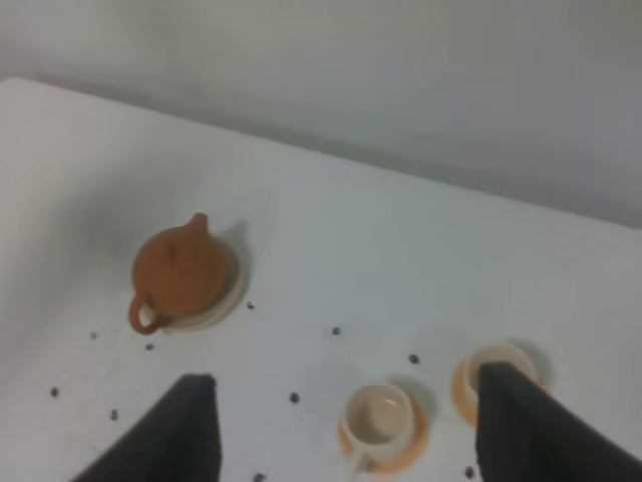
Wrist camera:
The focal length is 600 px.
- the round orange-brown clay teapot @ [182, 270] width (real) (centimeters): 8.9
- depth to the round orange-brown clay teapot @ [182, 270] (centimeters): 56.8
